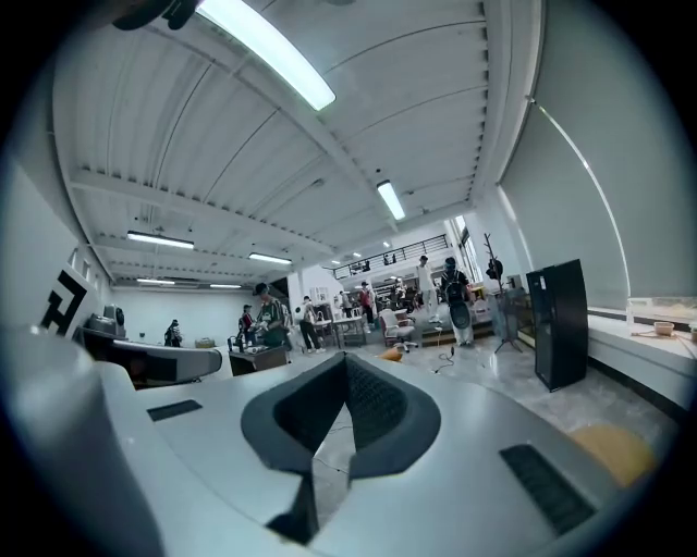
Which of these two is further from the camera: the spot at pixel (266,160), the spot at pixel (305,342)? the spot at pixel (305,342)
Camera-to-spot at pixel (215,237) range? around 9 feet
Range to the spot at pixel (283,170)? around 6 feet
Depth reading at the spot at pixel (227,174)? around 5 feet
